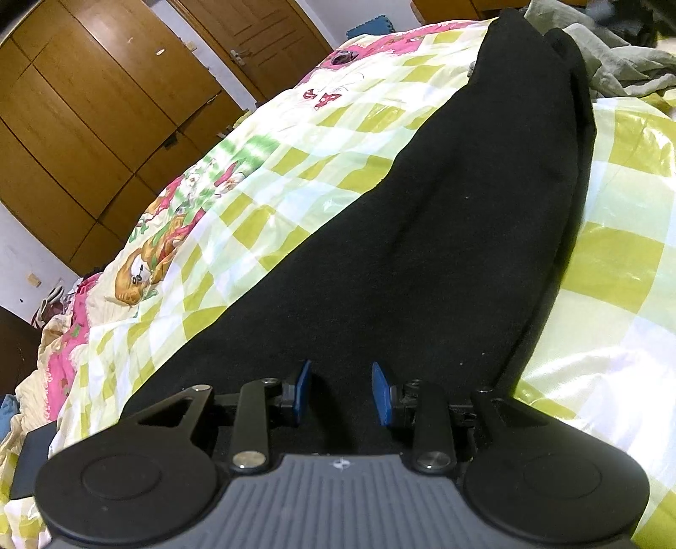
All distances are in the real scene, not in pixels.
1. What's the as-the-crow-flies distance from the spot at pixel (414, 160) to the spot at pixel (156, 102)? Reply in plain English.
228.4 cm
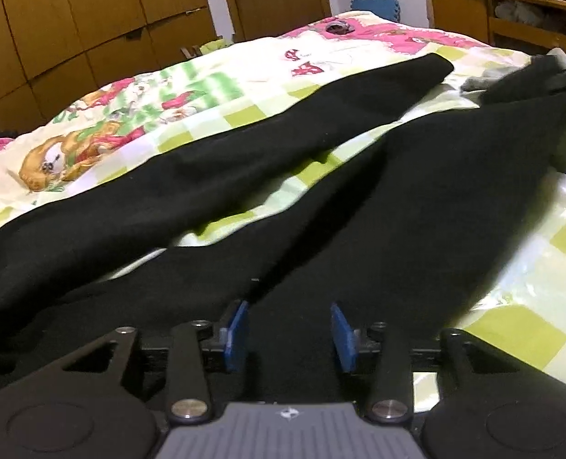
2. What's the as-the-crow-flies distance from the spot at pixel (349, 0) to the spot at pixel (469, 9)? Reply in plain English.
177.5 cm
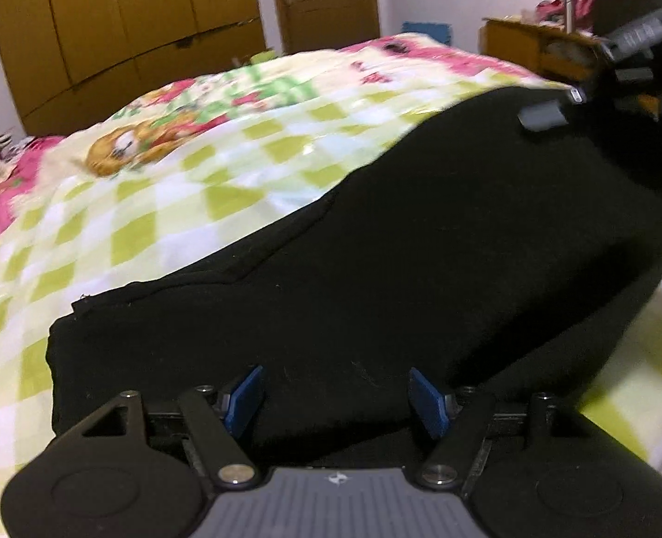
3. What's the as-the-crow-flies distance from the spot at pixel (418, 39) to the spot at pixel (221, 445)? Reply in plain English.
165.9 cm
